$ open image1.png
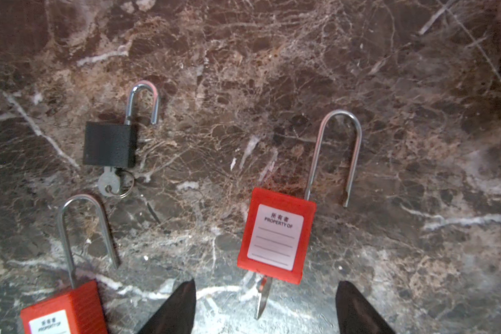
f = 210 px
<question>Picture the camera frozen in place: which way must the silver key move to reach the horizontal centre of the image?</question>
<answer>right</answer>
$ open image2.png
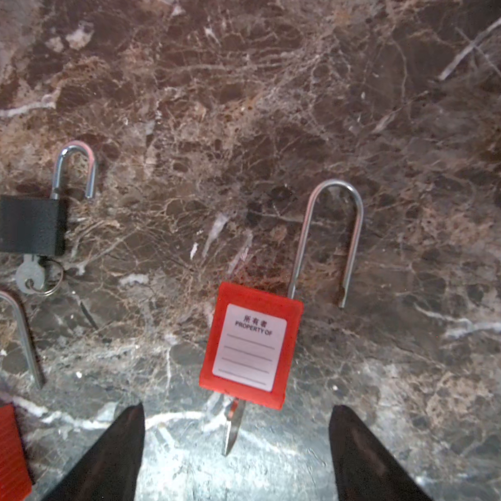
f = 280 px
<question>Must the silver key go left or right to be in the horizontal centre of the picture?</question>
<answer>right</answer>
